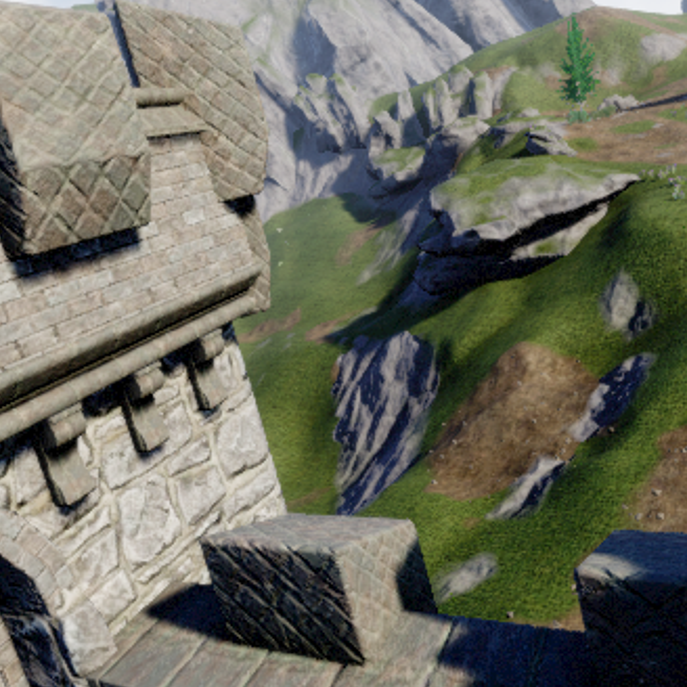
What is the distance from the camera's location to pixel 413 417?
4291cm

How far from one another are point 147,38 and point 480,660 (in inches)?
258

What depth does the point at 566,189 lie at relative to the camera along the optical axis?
4384cm

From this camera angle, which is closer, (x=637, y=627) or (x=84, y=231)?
(x=637, y=627)

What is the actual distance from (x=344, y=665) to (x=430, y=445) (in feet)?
108

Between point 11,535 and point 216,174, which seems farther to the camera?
point 216,174

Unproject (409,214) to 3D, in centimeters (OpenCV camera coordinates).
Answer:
(708, -1413, 7214)

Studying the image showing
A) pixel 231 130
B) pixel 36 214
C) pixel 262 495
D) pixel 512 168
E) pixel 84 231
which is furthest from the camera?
pixel 512 168

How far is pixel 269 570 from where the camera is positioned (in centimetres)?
532

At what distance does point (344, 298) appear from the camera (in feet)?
222

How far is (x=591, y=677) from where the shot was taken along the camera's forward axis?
181 inches

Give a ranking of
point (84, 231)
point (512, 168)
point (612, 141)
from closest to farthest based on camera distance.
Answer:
point (84, 231) < point (512, 168) < point (612, 141)

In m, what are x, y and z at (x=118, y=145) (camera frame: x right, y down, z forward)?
(-1.90, -1.68, 5.52)

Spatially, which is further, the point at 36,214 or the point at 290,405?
the point at 290,405

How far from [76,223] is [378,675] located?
4.18 metres

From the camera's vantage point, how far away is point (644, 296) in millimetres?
35701

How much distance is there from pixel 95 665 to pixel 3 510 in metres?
1.62

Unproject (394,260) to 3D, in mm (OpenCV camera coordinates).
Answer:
(5149, -8586, 67979)

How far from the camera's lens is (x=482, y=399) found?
37.1 metres

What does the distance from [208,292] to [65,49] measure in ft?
8.89

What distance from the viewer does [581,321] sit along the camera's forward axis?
37.3 meters

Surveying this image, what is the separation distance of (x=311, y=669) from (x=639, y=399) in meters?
27.6

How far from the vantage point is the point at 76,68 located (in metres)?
5.21
